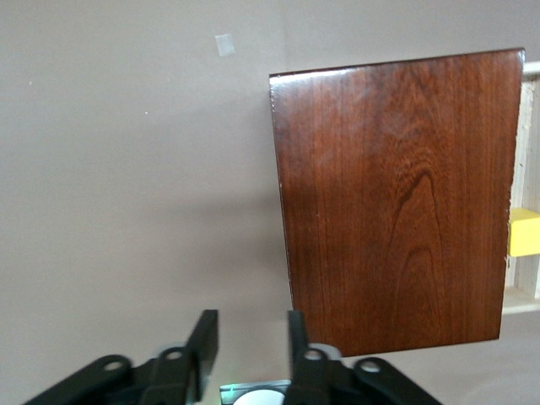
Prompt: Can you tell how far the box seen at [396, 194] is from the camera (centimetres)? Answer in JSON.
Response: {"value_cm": 35.7}

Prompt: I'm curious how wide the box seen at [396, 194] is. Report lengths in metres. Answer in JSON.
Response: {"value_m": 0.254}

